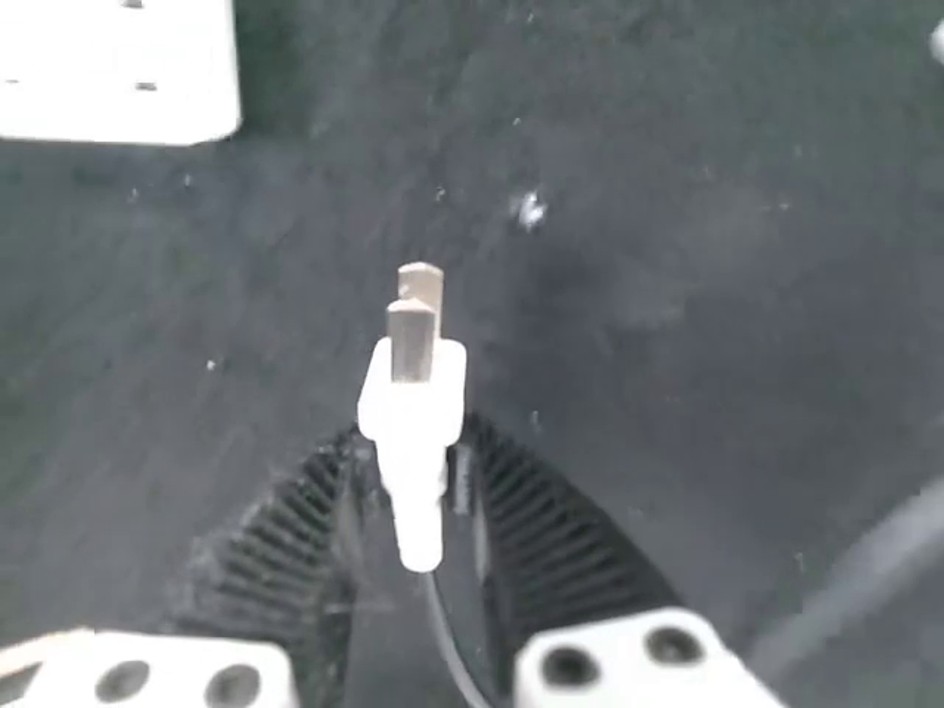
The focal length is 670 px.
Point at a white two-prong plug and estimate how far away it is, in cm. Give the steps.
Pixel: (416, 376)
Edge pixels: (359, 408), (461, 424)
Size in pixels = √((461 - 359)² + (424 - 408)²) = 103 px
True size ≈ 1.8 cm
Depth = focal length · true size / size in pixels = 670 · 1.8 / 103 = 11.7 cm
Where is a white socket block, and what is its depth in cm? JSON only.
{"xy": [118, 73], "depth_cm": 10.9}
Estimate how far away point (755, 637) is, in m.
0.186
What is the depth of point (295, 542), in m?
0.094
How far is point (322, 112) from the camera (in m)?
0.130
